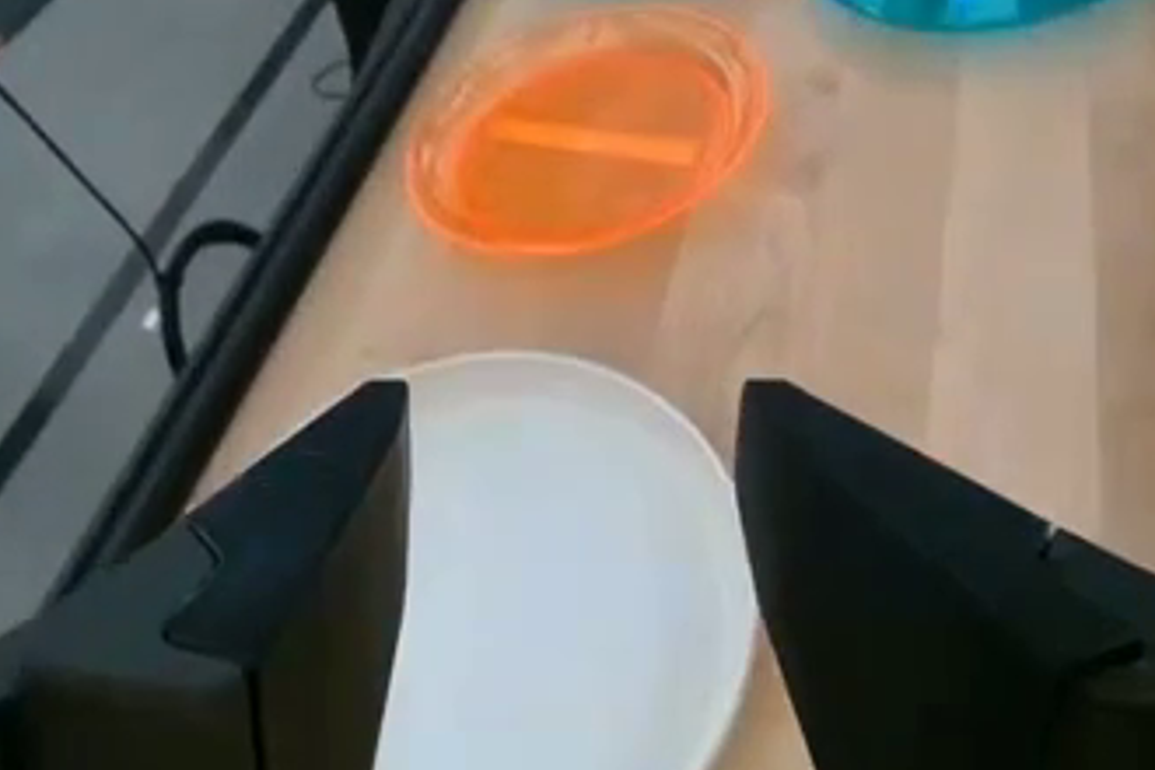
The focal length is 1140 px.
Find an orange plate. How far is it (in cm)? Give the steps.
Position in the image: (593, 138)
Endpoints: (418, 143), (754, 143)
Size in pixels = 754 - 418 = 336 px
Real size: about 15.4 cm
Depth = focal length * real size / size in pixels = 1140 * 15.4 / 336 = 52.2 cm
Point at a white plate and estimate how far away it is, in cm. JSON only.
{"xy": [551, 558], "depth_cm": 35.7}
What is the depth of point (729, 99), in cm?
48.1
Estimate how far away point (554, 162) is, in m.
0.49
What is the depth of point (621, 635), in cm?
33.0
